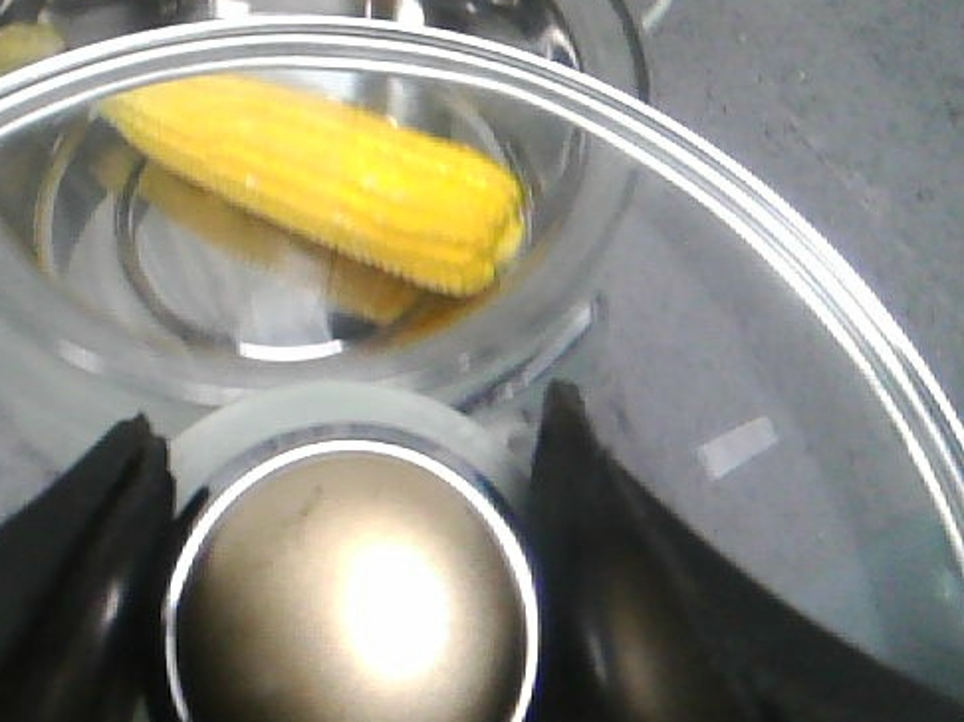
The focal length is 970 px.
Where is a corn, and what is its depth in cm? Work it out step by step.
Pixel: (407, 203)
Endpoints: (288, 229), (340, 104)
Size in the image = sqrt((340 - 288)^2 + (229 - 104)^2) = 135 px
Actual size: about 5.0 cm
Depth = focal length * actual size / size in the image = 970 * 5.0 / 135 = 35.9 cm
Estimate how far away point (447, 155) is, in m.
0.346
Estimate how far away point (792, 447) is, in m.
0.403
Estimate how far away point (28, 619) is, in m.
0.076
